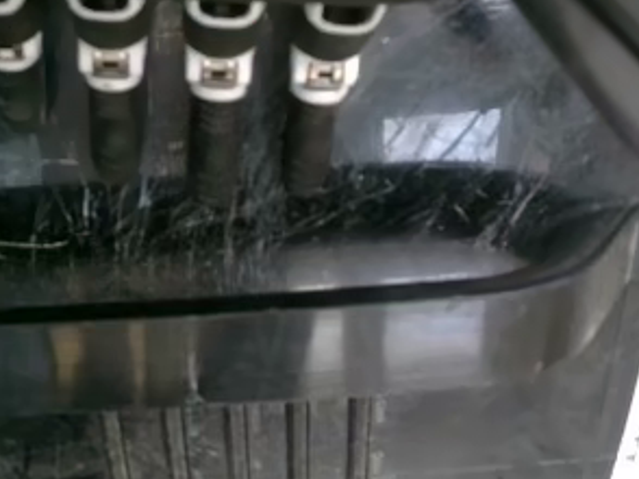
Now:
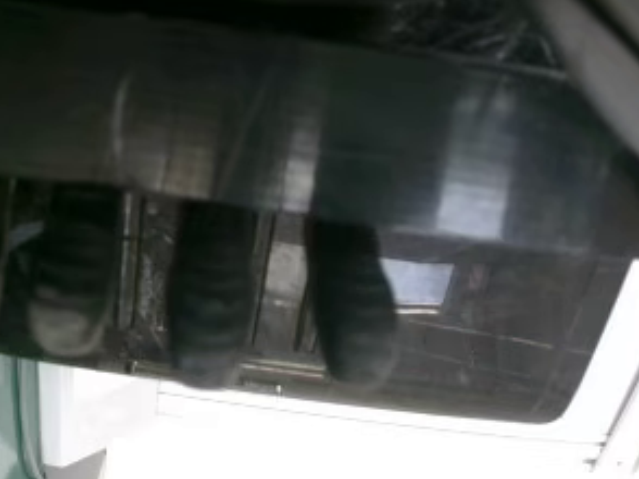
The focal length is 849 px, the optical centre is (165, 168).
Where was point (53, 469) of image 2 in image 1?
out of view
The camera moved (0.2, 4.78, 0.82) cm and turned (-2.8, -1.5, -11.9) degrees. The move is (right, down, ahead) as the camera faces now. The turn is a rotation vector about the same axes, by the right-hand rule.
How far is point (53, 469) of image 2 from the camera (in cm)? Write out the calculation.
Same point in image 1: out of view, so can't triangulate
Depth by eye ≈ 58.9 cm
